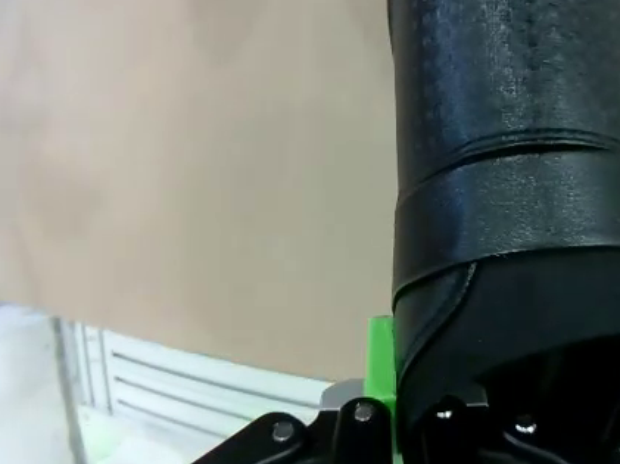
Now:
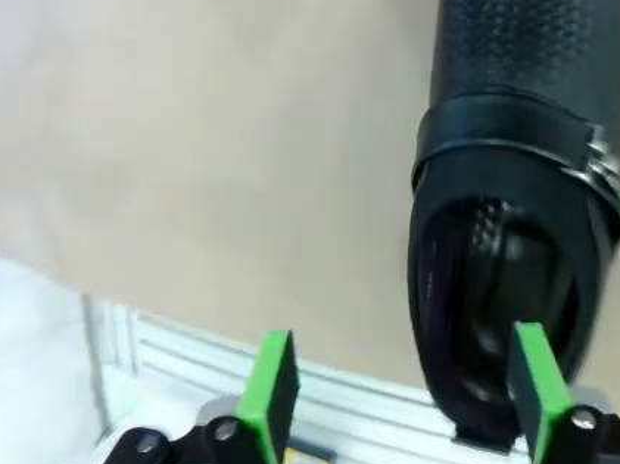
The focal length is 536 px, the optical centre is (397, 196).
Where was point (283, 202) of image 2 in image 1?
[254, 202]
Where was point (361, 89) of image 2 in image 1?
[326, 86]
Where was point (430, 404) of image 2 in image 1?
hidden
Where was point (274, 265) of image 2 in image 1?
[247, 266]
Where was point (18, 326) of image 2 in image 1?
out of view
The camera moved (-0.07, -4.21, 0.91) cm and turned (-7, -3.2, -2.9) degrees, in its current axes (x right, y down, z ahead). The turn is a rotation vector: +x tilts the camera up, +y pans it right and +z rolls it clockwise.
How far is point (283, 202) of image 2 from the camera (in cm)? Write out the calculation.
Same point in image 1: (254, 202)
Lens distortion: small
With the camera's turn undone = (254, 202) rotated by (7, 3.2, 2.9) degrees = (286, 130)
Parallax in y = 130 - 202 = -72 px
Pixels from centre = 130 - 196 = -66 px
Depth = (focal length * move down - pixels from centre * move ahead) / parallax = (536 * (-4.21) - (-66) * 0.91) / (-72) = (-2256.56 - (-60.06)) / (-72) = -2196.5 / (-72) = 30.5 cm
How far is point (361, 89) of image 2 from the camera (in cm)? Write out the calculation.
Same point in image 1: (326, 86)
Lens distortion: small
With the camera's turn undone = (326, 86) rotated by (7, 3.2, 2.9) degrees = (362, 14)
Parallax in y = 14 - 89 = -75 px
Pixels from centre = 14 - 196 = -182 px
Depth = (focal length * move down - pixels from centre * move ahead) / parallax = (536 * (-4.21) - (-182) * 0.91) / (-75) = (-2256.56 - (-165.62)) / (-75) = -2090.94 / (-75) = 27.9 cm
